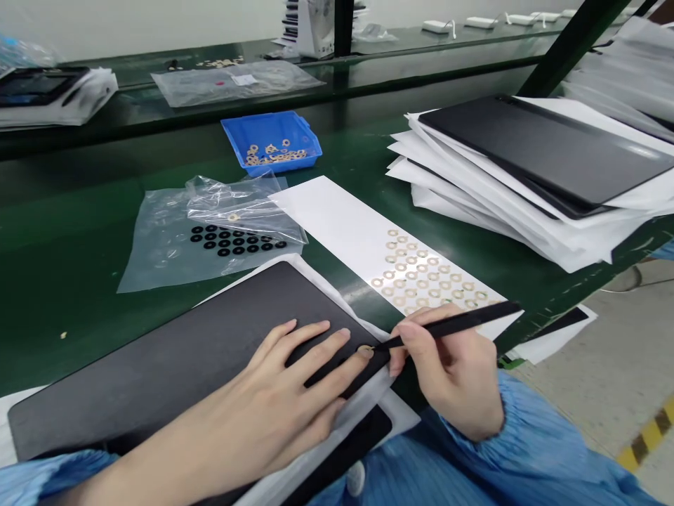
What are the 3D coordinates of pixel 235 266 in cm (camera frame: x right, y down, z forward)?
(-11.1, 2.0, 23.7)

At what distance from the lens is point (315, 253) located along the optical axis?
0.846 ft

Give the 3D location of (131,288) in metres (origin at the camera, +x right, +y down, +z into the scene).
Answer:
(-0.212, 0.048, 0.222)

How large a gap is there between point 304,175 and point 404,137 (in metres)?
0.160

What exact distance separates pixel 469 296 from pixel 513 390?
0.333 feet

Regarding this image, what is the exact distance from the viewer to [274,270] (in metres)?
0.228

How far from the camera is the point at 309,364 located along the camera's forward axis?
0.144 m

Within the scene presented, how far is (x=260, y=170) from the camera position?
0.307m

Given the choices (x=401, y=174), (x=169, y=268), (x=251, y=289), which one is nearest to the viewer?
(x=251, y=289)

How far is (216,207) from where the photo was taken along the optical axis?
0.963ft

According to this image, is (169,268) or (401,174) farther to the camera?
(401,174)

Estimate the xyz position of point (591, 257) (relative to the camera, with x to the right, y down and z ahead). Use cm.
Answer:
(25.7, 0.7, 22.5)

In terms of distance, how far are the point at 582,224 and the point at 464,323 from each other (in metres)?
0.179

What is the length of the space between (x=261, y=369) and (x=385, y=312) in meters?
0.126

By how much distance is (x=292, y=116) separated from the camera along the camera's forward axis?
1.163 ft

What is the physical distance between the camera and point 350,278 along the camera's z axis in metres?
0.238

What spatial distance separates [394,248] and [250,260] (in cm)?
16.9

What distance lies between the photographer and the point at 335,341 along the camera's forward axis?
0.556 ft

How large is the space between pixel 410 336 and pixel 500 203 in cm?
21.5

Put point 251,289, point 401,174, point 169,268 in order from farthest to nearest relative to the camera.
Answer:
point 401,174 → point 169,268 → point 251,289

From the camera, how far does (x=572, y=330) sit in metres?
0.639
